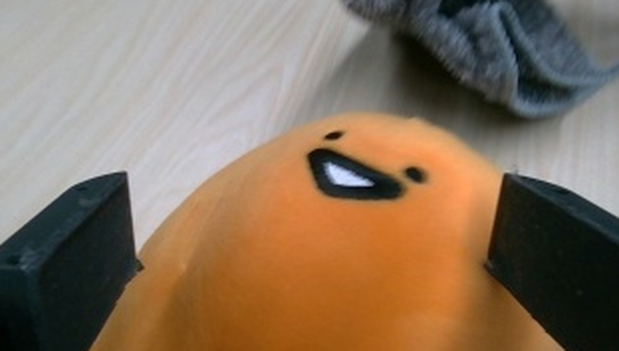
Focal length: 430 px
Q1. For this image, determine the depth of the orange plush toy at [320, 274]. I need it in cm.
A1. 9.0 centimeters

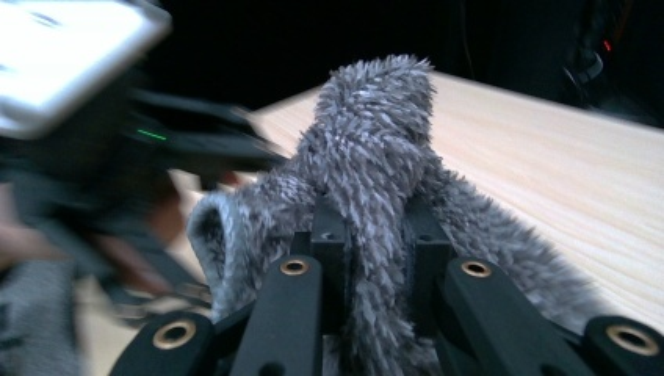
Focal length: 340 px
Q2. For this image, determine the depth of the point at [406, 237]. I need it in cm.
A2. 7.9 centimeters

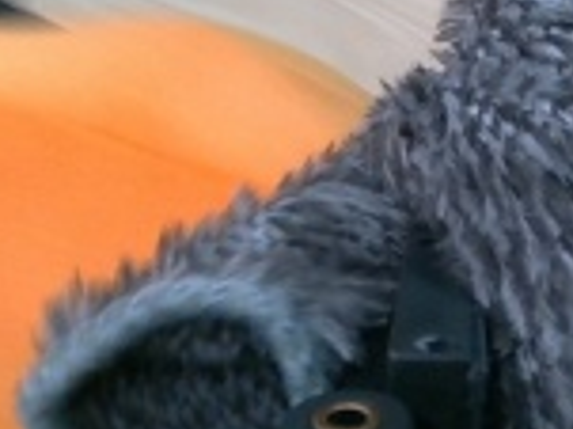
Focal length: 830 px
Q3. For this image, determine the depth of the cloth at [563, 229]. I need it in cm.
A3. 7.9 centimeters

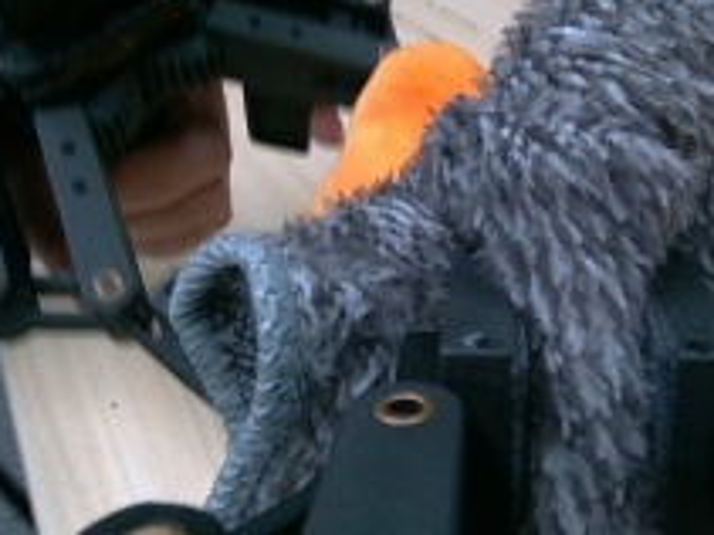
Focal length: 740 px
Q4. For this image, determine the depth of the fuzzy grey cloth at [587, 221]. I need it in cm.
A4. 7.9 centimeters

